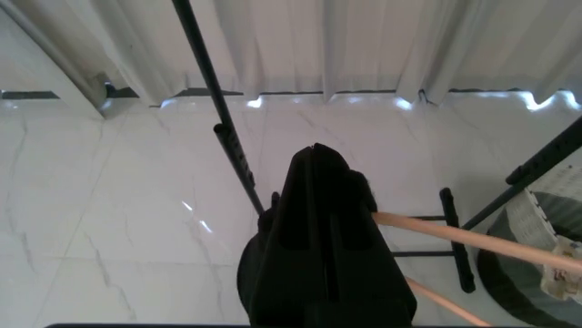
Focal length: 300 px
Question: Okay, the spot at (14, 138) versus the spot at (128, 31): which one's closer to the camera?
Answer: the spot at (128, 31)

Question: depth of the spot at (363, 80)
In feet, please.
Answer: ~4.9 feet

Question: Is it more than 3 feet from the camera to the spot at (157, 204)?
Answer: yes

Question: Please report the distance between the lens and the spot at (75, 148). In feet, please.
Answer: ~5.0 feet

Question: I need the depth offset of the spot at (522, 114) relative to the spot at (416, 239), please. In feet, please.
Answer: ~0.9 feet

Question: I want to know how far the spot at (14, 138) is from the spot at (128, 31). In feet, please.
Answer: ~3.2 feet

